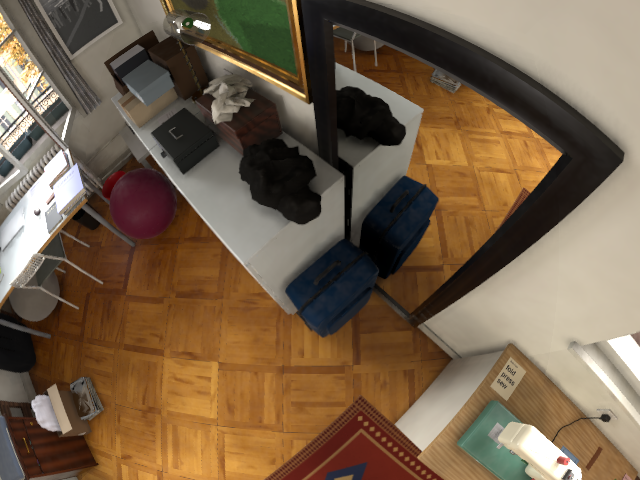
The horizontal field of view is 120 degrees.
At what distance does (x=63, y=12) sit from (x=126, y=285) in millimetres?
2215

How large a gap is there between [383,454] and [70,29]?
143.32 inches

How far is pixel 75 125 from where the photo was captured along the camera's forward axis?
1.92 meters

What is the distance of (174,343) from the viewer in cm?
185.4

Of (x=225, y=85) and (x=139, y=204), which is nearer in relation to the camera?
(x=225, y=85)

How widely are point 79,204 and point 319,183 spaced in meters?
1.58

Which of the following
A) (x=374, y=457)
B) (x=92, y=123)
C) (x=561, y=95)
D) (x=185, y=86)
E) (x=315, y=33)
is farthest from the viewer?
(x=92, y=123)

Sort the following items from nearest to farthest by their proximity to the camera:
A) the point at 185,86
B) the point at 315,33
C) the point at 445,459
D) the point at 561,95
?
the point at 561,95 < the point at 315,33 < the point at 445,459 < the point at 185,86

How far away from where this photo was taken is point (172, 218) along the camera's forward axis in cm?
209.0

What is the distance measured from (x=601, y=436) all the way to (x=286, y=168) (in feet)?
6.04

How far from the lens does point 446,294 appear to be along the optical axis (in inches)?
45.78

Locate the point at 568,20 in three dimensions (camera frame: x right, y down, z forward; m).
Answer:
(0.363, -0.321, 0.254)

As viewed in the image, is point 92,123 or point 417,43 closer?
point 417,43

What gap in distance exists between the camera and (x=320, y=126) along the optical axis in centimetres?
99.0

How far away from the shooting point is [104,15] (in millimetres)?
1472

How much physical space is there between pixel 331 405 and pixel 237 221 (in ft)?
4.16

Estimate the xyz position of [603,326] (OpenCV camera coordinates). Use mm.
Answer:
(777, 237, 554)

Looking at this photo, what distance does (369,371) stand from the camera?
1718 millimetres

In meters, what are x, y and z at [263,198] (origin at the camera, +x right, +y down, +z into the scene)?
(-0.184, -0.135, 0.978)

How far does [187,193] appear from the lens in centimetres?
112.5

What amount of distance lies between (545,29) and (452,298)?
101.2 centimetres

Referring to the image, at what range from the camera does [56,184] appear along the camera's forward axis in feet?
5.04

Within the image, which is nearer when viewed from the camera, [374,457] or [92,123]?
[374,457]
